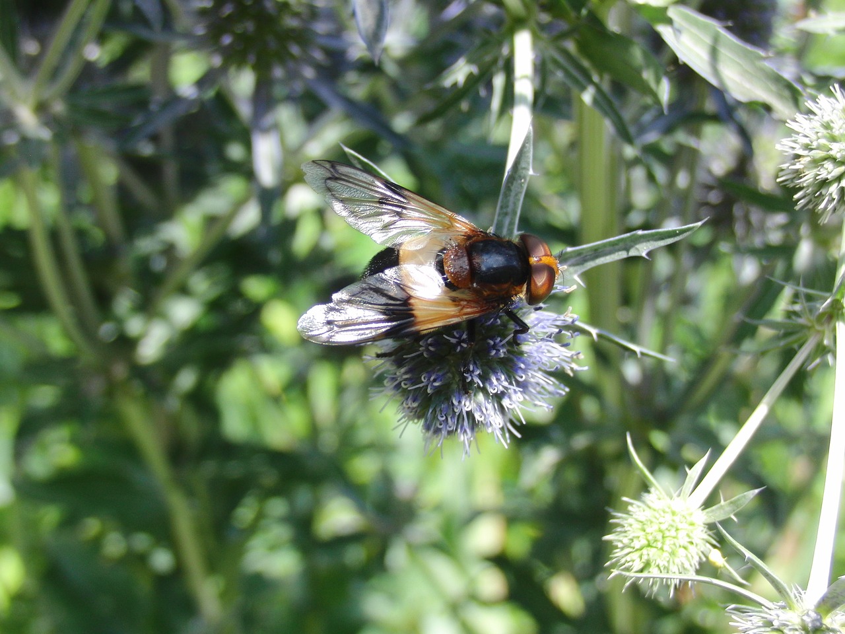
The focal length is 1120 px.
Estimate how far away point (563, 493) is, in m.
0.12
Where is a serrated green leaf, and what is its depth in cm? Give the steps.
Location: (727, 62)
Edges: (667, 14), (797, 109)
Apparent size = sqrt((797 - 667)^2 + (109 - 14)^2) = 161 px
Actual size ≈ 1.2 cm
Distance from the camera = focal length * actual size / apparent size = 1120 * 1.2 / 161 = 8.3 cm
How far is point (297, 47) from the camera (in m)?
0.11
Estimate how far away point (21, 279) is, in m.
0.12
